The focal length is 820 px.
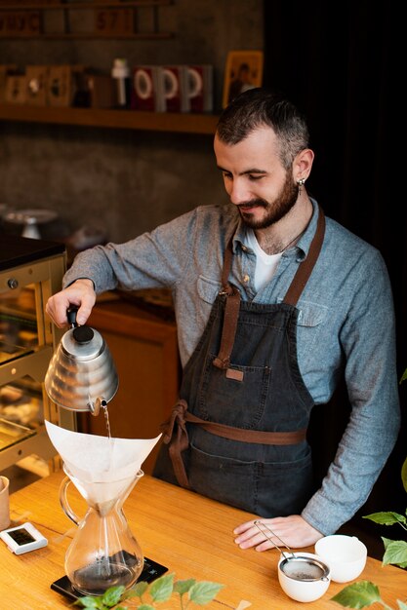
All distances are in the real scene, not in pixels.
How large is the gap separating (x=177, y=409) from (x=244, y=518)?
0.37 meters

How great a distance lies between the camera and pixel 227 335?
194 centimetres

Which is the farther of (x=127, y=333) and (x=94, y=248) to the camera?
(x=127, y=333)

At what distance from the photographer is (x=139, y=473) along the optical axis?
1423 mm

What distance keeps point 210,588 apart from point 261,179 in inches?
37.4

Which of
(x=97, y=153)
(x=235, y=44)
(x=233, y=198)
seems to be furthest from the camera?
(x=97, y=153)

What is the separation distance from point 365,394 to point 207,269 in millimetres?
501

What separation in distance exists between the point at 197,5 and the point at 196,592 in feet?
8.93

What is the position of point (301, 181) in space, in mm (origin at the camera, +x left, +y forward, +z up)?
(-225, 1886, 285)

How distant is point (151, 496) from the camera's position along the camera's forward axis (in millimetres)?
1831

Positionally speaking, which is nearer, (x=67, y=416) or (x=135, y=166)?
(x=67, y=416)

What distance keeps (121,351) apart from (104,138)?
3.51ft

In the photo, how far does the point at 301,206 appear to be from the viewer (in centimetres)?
195

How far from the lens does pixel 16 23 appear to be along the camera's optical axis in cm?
394

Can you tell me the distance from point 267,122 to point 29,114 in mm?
2219

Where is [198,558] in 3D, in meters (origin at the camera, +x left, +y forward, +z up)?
(0.01, 1.59, -0.49)

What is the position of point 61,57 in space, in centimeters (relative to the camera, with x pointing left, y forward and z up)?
(67, 385, 117)

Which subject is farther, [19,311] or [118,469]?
[19,311]

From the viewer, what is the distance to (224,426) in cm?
197

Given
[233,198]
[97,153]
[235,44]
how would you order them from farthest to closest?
[97,153]
[235,44]
[233,198]

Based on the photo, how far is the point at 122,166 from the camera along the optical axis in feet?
12.5

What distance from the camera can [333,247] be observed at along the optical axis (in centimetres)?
193

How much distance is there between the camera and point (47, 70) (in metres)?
3.74
